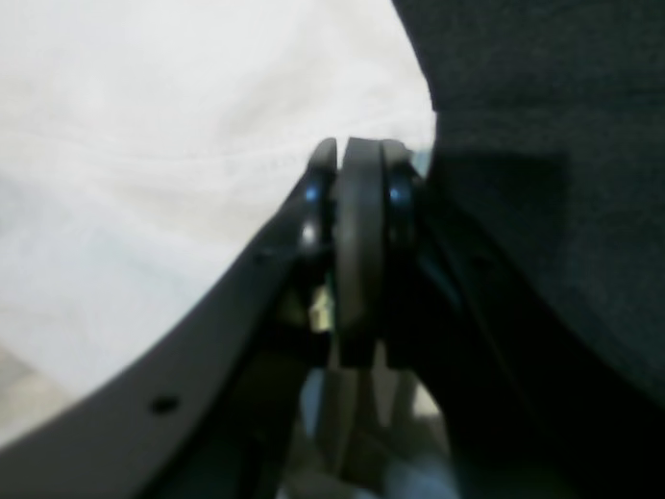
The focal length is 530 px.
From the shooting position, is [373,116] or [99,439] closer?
[99,439]

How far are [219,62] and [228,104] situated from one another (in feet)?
0.035

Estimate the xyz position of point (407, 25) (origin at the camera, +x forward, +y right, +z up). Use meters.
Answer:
(0.125, 0.018, 0.055)

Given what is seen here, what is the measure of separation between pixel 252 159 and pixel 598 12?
0.092 m

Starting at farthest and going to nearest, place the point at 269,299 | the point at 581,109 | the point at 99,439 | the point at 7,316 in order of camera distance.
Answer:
the point at 7,316
the point at 581,109
the point at 269,299
the point at 99,439

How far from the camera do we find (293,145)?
0.136 metres

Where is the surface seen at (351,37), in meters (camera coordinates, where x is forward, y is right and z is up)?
(0.128, 0.005, 0.052)

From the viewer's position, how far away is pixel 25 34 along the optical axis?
14.0 cm

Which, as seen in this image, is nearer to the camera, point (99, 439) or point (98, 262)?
point (99, 439)

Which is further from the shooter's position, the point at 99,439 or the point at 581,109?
the point at 581,109

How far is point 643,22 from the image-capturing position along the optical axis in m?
0.115

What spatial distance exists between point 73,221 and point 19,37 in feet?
0.164

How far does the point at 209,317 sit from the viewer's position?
0.244ft

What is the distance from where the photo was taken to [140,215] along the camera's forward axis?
148mm

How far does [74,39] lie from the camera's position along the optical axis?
0.455ft

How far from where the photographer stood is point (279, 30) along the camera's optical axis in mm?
129

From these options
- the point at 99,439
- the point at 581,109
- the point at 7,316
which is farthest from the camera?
the point at 7,316

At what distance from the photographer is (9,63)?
0.143 m

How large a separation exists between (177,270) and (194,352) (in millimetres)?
85

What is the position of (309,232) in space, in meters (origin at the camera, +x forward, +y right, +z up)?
(0.091, -0.004, 0.003)

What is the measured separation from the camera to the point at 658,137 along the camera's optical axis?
0.121 meters

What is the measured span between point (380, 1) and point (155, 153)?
0.071m

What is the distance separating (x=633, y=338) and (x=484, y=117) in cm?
7.0
